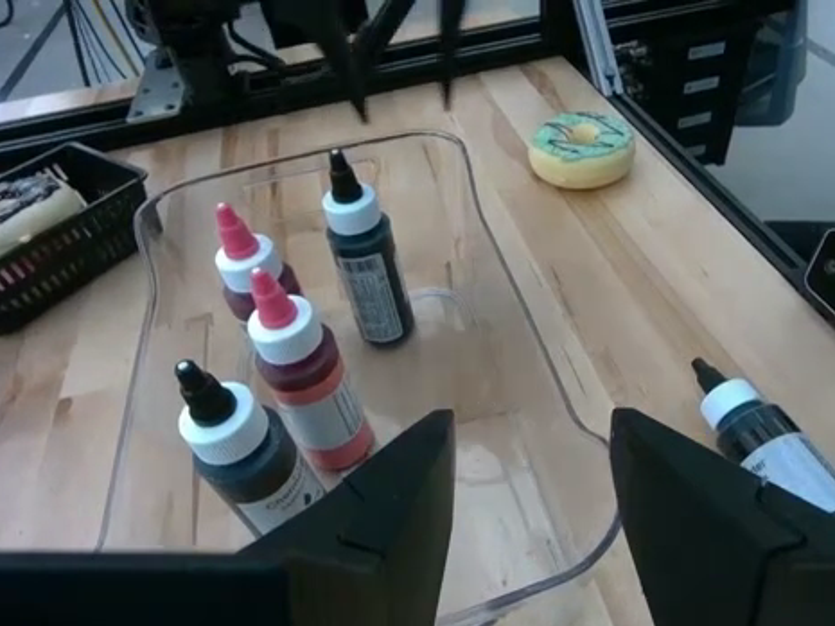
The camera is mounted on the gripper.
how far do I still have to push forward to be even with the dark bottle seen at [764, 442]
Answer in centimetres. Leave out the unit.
12.6
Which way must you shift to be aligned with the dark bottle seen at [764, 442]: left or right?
right
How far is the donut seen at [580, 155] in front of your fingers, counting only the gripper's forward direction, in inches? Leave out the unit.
14.0
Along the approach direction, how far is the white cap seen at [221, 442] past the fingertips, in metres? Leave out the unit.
0.080
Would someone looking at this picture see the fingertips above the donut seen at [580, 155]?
no
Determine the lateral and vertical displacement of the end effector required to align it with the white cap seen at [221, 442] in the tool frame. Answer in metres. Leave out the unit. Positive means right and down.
-0.102, 0.051
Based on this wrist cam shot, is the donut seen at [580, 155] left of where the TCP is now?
no
